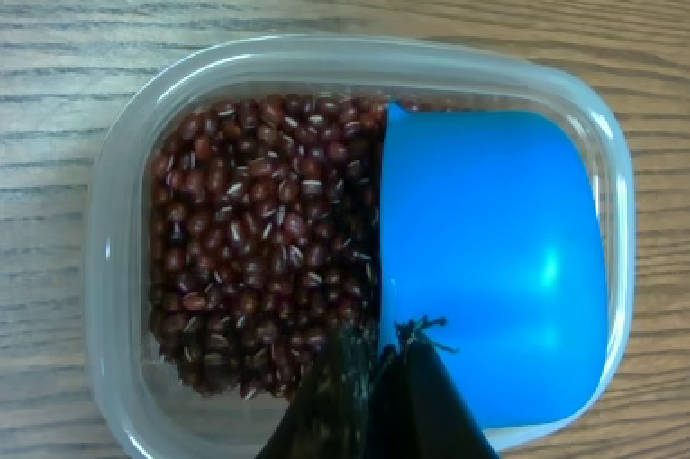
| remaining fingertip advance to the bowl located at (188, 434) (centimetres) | 3 |
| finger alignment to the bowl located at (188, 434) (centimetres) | left: 5; down: 5 |
